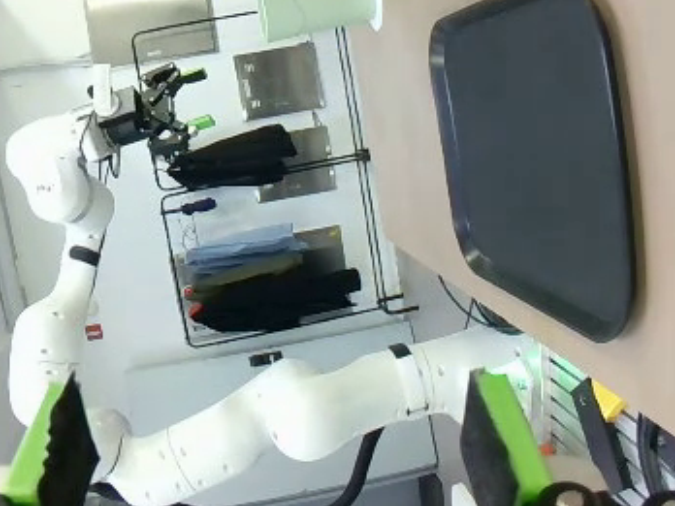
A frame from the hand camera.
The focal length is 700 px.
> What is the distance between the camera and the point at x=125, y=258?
Approximately 426.2 centimetres
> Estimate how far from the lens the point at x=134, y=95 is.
Approximately 98.6 centimetres
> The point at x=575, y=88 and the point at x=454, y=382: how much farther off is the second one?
Approximately 52.5 centimetres
